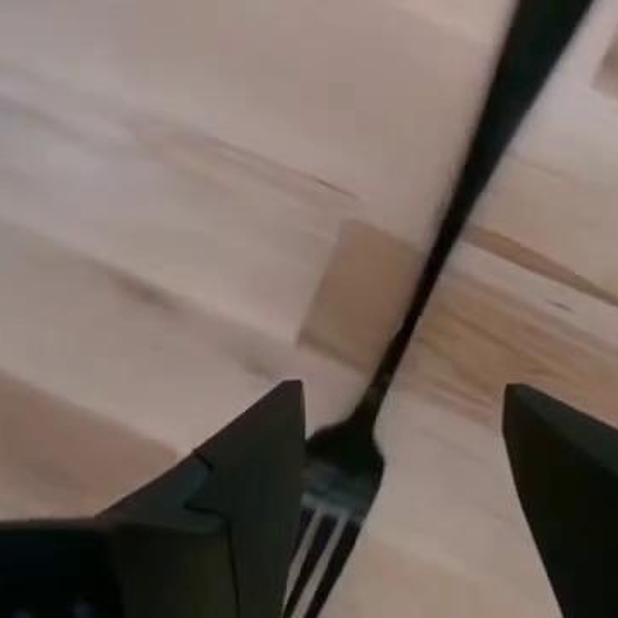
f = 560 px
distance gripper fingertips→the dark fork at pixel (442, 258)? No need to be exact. 2 in, roughly.
